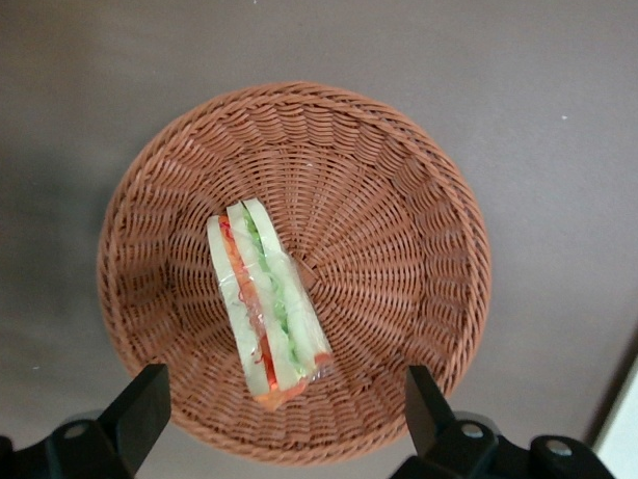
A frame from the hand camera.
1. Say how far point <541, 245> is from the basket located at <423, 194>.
12.5cm
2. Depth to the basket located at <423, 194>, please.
30.3cm
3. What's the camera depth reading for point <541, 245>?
34.2cm
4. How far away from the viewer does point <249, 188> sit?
32.6cm
